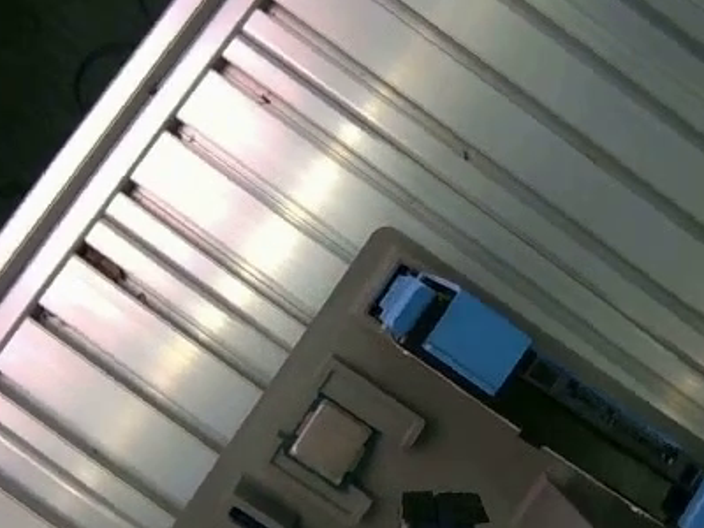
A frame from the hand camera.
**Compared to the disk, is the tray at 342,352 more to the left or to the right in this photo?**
Left

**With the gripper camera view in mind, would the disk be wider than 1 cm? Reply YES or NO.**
YES

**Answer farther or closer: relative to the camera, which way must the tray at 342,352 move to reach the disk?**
Closer

